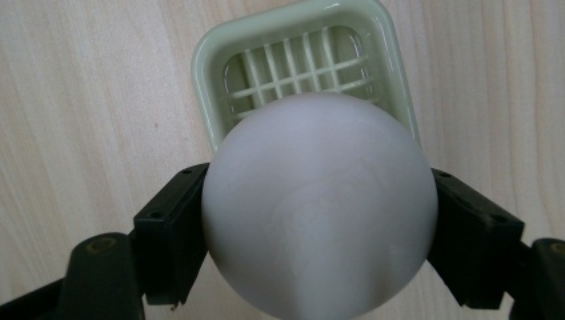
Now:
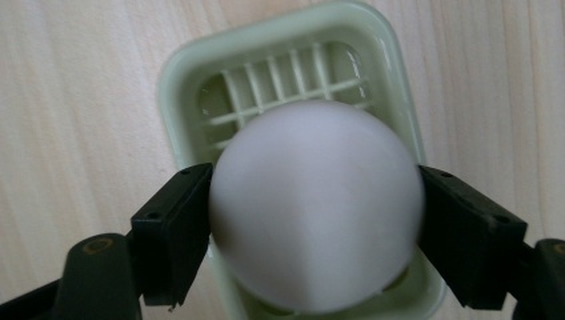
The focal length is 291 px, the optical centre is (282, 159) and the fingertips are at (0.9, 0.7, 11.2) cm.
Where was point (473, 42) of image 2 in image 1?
[457, 30]
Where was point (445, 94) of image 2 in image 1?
[433, 75]
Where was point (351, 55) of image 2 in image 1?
[352, 37]
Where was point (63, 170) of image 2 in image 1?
[95, 138]
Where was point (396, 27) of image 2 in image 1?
[392, 15]
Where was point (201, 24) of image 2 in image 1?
[223, 9]
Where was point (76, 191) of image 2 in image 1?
[107, 158]
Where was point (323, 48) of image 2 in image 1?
[329, 31]
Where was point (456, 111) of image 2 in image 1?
[442, 91]
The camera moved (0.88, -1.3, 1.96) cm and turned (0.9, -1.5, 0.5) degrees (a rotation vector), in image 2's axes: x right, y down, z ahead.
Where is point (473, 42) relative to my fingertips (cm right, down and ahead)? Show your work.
In image 1: (457, 30)
Lens distortion: small
Without the rotation = (457, 30) rotated by (-0.9, 1.5, -0.5) degrees = (465, 32)
Shift in y = 32 - 42 = -10 px
Pixels from centre = 32 - 159 = -127 px
Depth = (focal length * move down - pixels from centre * move ahead) / shift = (291 * (-1.3) - (-127) * 1.96) / (-10) = (-378.3 - (-248.92)) / (-10) = -129.38 / (-10) = 12.9 cm
Right of the camera: about 8.6 cm
Down from the camera: about -5.3 cm
Offset = (right, down, depth) - fingertips = (8.6, -5.3, 12.9) - (0.9, 0.7, 11.2) = (7.7, -6.0, 1.7) cm
Would the fingertips close on that exact spot? no
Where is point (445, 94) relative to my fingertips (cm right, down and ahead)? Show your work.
In image 1: (433, 75)
Lens distortion: small
Without the rotation = (433, 75) rotated by (-0.9, 1.5, -0.5) degrees = (441, 77)
Shift in y = 77 - 94 = -17 px
Pixels from centre = 77 - 159 = -82 px
Depth = (focal length * move down - pixels from centre * move ahead) / shift = (291 * (-1.3) - (-82) * 1.96) / (-17) = (-378.3 - (-160.72)) / (-17) = -217.58 / (-17) = 12.8 cm
Right of the camera = (x - centre x) * depth / focal length = (445 - 282) * 12.8 / 291 = 7.2 cm
Down from the camera = (y - centre y) * depth / focal length = (94 - 159) * 12.8 / 291 = -2.9 cm
Offset = (right, down, depth) - fingertips = (7.2, -2.9, 12.8) - (0.9, 0.7, 11.2) = (6.3, -3.6, 1.6) cm
Would the fingertips close on that exact spot? no
